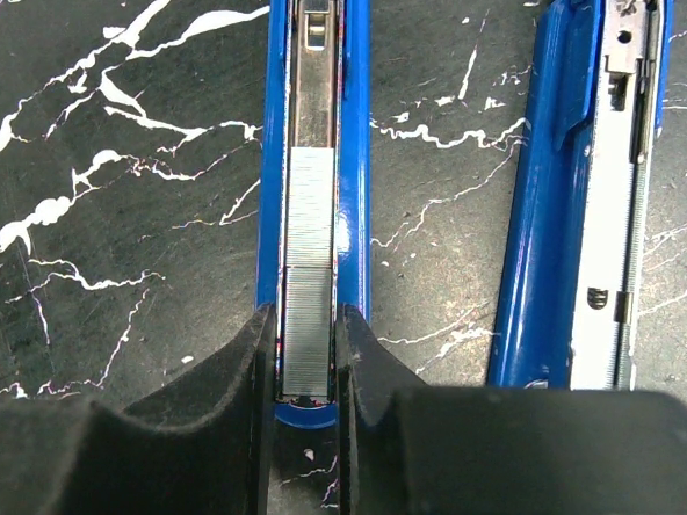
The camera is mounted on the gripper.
Q: Could you estimate how far the surface at (82, 146) is from the camera? I need it in inches. Just the number.
A: 6.8
Q: Could you estimate how far the surface at (354, 321) is from the camera? I need it in inches. Just the number.
A: 4.9
Q: Could you estimate how far the surface at (190, 414) is from the camera? I need it in inches. Just the number.
A: 2.7
Q: Could you estimate how far the surface at (598, 226) is from the camera? I need it in inches. Just the number.
A: 5.2
Q: Could you estimate how far the surface at (111, 241) is from the camera? I need it in inches. Just the number.
A: 6.7
Q: Could you estimate how far the surface at (511, 241) is from the camera? I need it in inches. Just the number.
A: 6.3
Q: I want to know how far the surface at (56, 372) is from the camera. I need it in inches. Just the number.
A: 6.6
